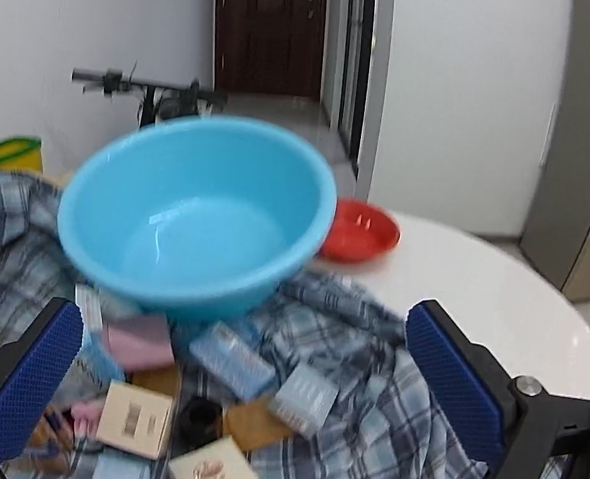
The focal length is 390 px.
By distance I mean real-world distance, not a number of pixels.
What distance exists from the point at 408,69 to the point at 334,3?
91.49 inches

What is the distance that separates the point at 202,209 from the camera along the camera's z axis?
1.758ft

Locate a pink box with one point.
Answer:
(141, 341)

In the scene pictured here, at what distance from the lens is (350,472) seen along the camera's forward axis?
284mm

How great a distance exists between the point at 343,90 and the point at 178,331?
10.624 ft

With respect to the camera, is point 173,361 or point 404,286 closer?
point 173,361

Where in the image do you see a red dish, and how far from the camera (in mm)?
[356, 231], 602 mm

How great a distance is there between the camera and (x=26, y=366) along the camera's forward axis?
2.72 inches

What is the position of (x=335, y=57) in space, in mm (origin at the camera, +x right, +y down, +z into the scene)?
(412, -1672, 3284)

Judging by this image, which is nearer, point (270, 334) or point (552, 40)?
point (270, 334)

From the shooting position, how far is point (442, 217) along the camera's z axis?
6.252 ft

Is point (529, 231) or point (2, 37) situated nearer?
point (2, 37)

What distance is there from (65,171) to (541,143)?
2.22 m

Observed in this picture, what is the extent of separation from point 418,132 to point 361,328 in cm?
146.6

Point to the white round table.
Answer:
(482, 303)

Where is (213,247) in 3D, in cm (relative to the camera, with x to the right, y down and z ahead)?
(-10.5, 1.1, 49.4)

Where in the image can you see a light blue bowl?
(200, 215)

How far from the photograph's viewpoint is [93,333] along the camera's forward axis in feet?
0.88

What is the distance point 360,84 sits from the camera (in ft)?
8.28

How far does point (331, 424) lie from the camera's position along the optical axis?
30.3 cm

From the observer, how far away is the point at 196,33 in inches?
115.73

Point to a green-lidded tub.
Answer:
[6, 152]

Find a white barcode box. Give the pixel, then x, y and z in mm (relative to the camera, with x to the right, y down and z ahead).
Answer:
(134, 419), at (-114, 140, 250)
